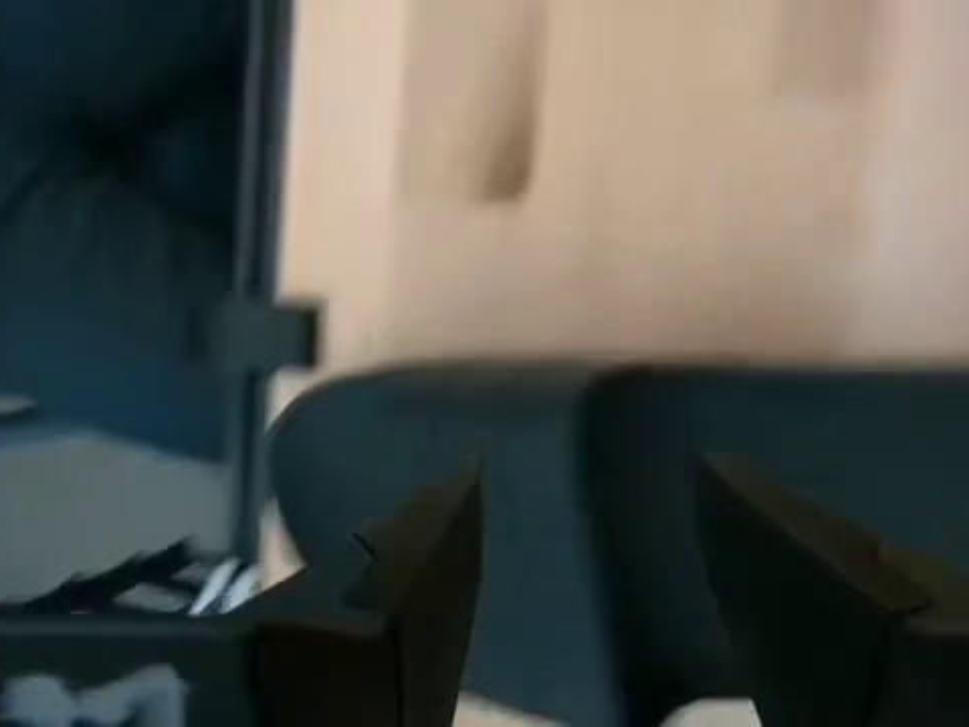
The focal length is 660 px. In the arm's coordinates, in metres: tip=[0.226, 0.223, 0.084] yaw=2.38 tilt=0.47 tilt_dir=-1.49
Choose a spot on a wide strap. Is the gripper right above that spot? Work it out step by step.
Wide strap: pixel (628, 455)
Going straight down, the gripper lands at: (651, 433)
Offset right in the image ≈ -0.006 m
Offset up in the image ≈ -0.006 m
Image right, in the arm's axes = (cos(yaw), sin(yaw)) = (cos(2.38), sin(2.38)) = (-0.724, 0.690)
Image up, in the arm's axes = (-sin(yaw), cos(yaw)) = (-0.690, -0.724)
Move = offset right × image right + offset up × image up = -0.006 × (-0.724, 0.690) + (-0.006) × (-0.690, -0.724) = (0.008, 0.000) m
Target = tip + move = (0.226, 0.223) + (0.008, 0.000) = (0.234, 0.223) m
Length of the move = √(0.008² + 0.000²) = 0.008 m
Lined up (within 0.02 m)? 0.008 < 0.02, so yes
